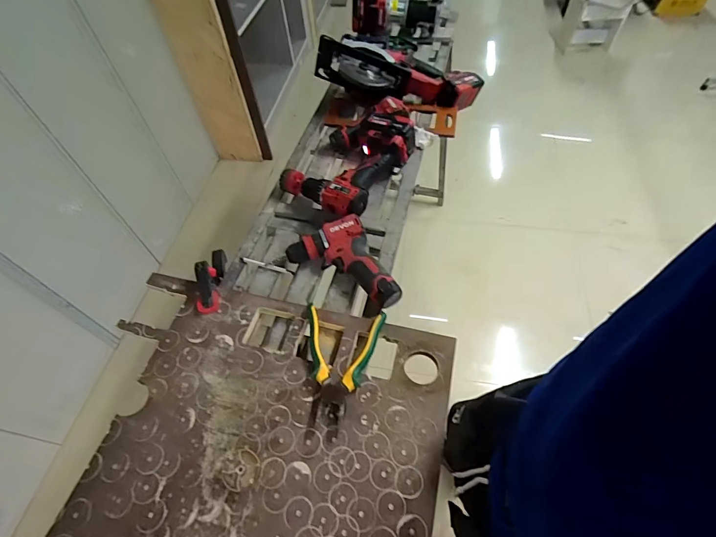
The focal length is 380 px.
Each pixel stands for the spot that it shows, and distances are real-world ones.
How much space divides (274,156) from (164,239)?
729 mm

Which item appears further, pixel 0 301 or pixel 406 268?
pixel 406 268

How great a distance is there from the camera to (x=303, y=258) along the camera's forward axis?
68.4 cm

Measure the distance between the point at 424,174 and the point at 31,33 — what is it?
152.6cm

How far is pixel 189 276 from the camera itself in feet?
5.979

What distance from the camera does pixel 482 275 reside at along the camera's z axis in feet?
5.776

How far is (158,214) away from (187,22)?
0.806 m

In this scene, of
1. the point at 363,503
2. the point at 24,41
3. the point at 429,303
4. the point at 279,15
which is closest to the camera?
the point at 363,503

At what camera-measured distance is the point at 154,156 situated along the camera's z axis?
1651 millimetres

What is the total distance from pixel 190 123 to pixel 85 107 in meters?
0.409

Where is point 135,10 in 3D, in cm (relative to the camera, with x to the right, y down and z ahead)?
(-78.4, -90.8, 132.3)

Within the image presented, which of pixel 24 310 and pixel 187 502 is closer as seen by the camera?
pixel 187 502

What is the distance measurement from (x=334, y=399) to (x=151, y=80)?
1.522 metres

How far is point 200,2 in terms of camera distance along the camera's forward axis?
54.32 inches

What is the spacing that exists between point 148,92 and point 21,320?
0.947m

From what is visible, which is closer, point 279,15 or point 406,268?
point 406,268

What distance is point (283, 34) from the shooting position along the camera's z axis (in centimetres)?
227.3

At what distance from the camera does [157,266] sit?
1.721 meters

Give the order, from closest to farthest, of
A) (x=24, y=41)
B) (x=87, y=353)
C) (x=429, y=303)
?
(x=24, y=41) → (x=87, y=353) → (x=429, y=303)

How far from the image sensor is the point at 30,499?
120.3 cm

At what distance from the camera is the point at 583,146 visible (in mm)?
2452

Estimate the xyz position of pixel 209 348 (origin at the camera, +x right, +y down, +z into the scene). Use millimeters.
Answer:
(-233, 125, 589)

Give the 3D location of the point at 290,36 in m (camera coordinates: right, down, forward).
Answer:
(-0.417, -1.435, 2.329)
